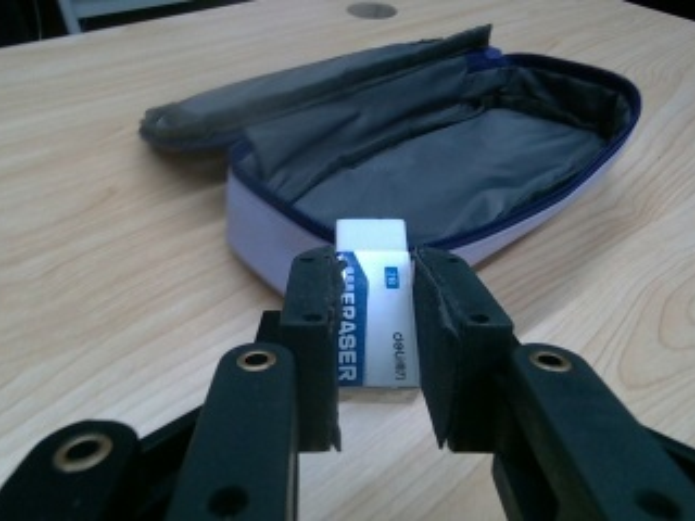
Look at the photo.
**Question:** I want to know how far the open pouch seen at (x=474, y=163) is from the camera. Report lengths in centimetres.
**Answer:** 26.1 cm

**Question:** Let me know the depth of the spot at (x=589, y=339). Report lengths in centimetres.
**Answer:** 19.4 cm

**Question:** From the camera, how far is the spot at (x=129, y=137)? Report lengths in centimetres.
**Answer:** 28.4 cm

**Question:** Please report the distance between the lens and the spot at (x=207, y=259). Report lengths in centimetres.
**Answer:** 21.4 cm

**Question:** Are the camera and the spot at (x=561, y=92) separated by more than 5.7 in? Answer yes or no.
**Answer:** yes

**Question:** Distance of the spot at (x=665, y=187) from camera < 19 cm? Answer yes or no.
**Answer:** no

